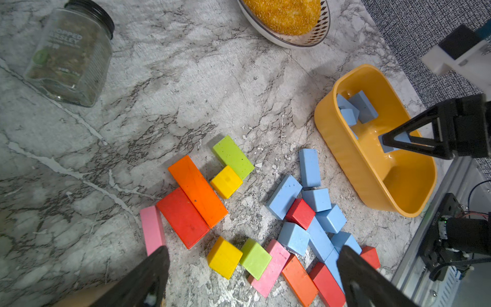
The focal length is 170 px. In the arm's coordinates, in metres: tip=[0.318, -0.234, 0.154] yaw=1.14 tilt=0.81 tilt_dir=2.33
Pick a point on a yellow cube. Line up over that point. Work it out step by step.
Yellow cube: pixel (224, 256)
Where the gripper would land: (213, 227)
Error right in the image ≈ 0.011 m
Error up in the image ≈ -0.027 m
Image right, in the arm's axes = (cos(yaw), sin(yaw)) = (cos(1.14), sin(1.14)) = (0.418, 0.909)
Image up, in the arm's axes = (-sin(yaw), cos(yaw)) = (-0.909, 0.418)
Move = error right × image right + error up × image up = 0.011 × (0.418, 0.909) + (-0.027) × (-0.909, 0.418) = (0.029, -0.001) m
Target = tip + move = (0.318, -0.234) + (0.029, -0.001) = (0.347, -0.235) m
Length of the move = √(0.029² + (-0.001)²) = 0.029 m
Lined up before the move (within 0.02 m)? 0.029 ≥ 0.02, so no
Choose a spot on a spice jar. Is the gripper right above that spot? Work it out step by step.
Spice jar: pixel (69, 65)
Where the gripper would land: (213, 227)
Error right in the image ≈ -0.153 m
Error up in the image ≈ 0.150 m
Image right, in the arm's axes = (cos(yaw), sin(yaw)) = (cos(1.14), sin(1.14)) = (0.418, 0.909)
Image up, in the arm's axes = (-sin(yaw), cos(yaw)) = (-0.909, 0.418)
Move = error right × image right + error up × image up = -0.153 × (0.418, 0.909) + 0.150 × (-0.909, 0.418) = (-0.200, -0.076) m
Target = tip + move = (0.318, -0.234) + (-0.200, -0.076) = (0.118, -0.310) m
Length of the move = √((-0.200)² + (-0.076)²) = 0.214 m
Lined up (within 0.02 m)? 0.214 ≥ 0.02, so no
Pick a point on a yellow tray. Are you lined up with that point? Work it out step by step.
Yellow tray: pixel (392, 179)
Where the gripper would land: (213, 227)
Error right in the image ≈ 0.360 m
Error up in the image ≈ 0.072 m
Image right, in the arm's axes = (cos(yaw), sin(yaw)) = (cos(1.14), sin(1.14)) = (0.418, 0.909)
Image up, in the arm's axes = (-sin(yaw), cos(yaw)) = (-0.909, 0.418)
Move = error right × image right + error up × image up = 0.360 × (0.418, 0.909) + 0.072 × (-0.909, 0.418) = (0.085, 0.357) m
Target = tip + move = (0.318, -0.234) + (0.085, 0.357) = (0.403, 0.123) m
Length of the move = √(0.085² + 0.357²) = 0.367 m
Lined up (within 0.02 m)? 0.367 ≥ 0.02, so no
